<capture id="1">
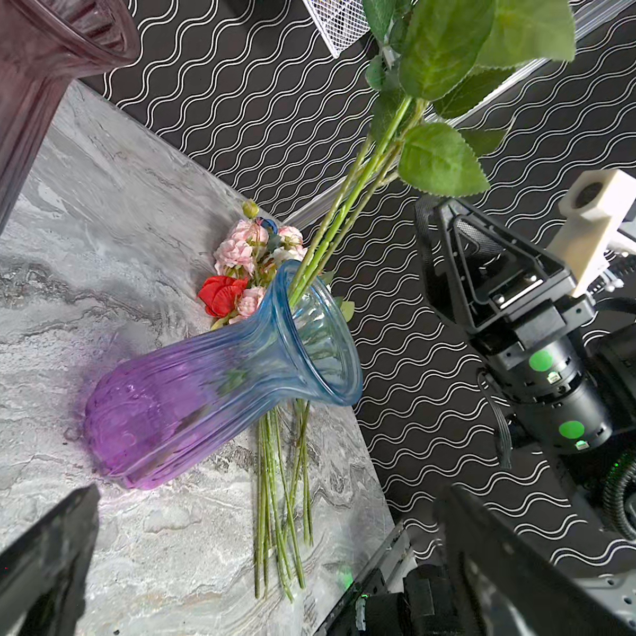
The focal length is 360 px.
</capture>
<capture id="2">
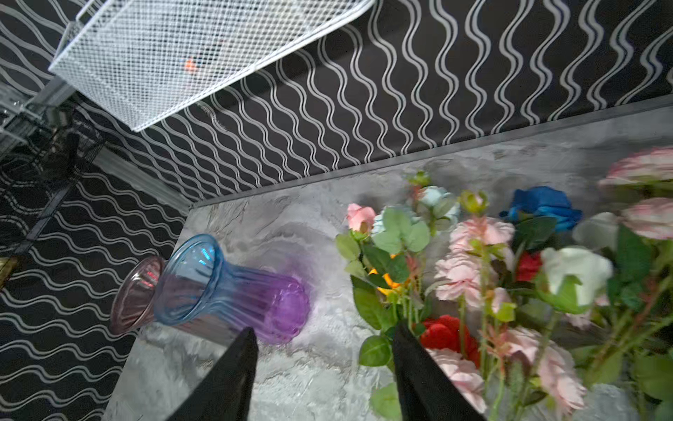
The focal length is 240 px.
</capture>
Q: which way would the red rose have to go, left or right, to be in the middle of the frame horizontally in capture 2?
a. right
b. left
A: b. left
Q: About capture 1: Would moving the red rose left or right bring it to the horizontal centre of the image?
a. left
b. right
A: b. right
